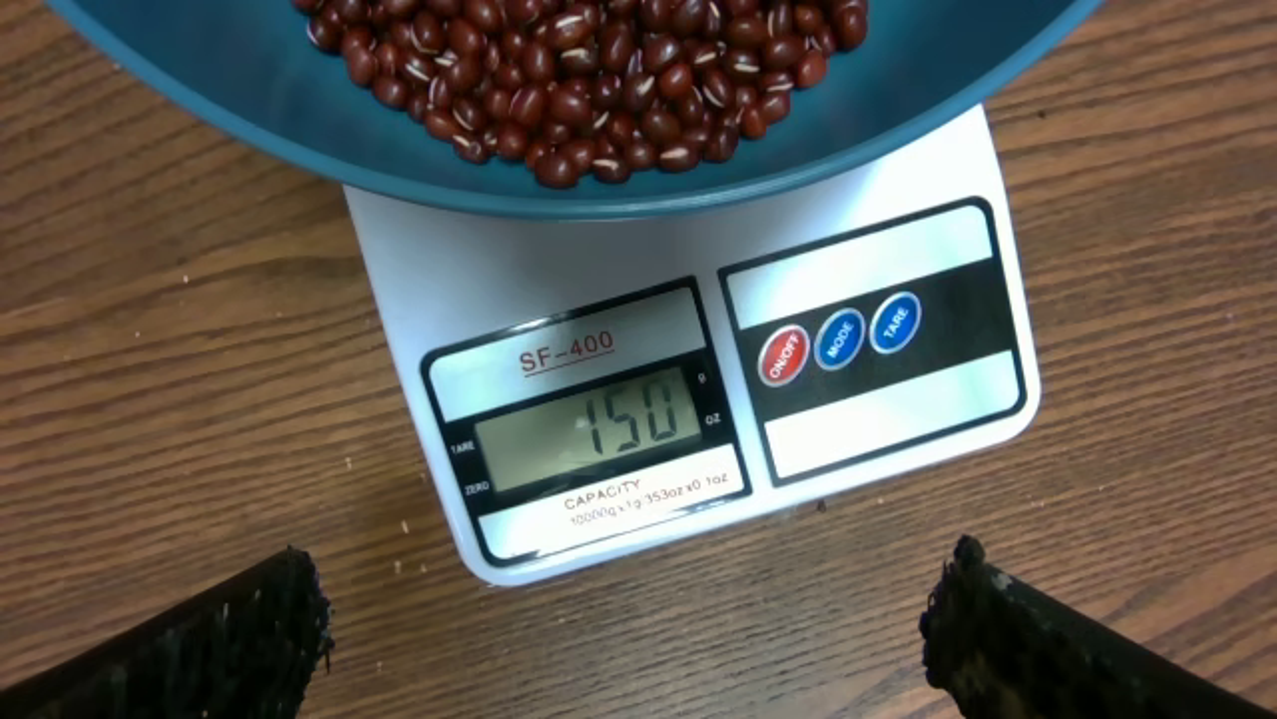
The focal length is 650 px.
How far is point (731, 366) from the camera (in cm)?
15.8
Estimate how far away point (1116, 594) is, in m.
0.181
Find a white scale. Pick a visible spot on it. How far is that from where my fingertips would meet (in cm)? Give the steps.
Where the fingertips would meet: pixel (635, 590), depth: about 9.5 cm
White scale: pixel (675, 372), depth: about 15.7 cm
Ahead = object depth - fingertip depth = 15.7 - 9.5 = 6.2 cm
Right of the fingertips: about 0.9 cm
Down from the fingertips: about -3.1 cm
Straight-line distance = sqrt(ahead^2 + right^2 + down^2) = sqrt(6.2^2 + 0.9^2 + (-3.1)^2) = 7.0 cm
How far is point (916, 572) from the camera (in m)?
0.179
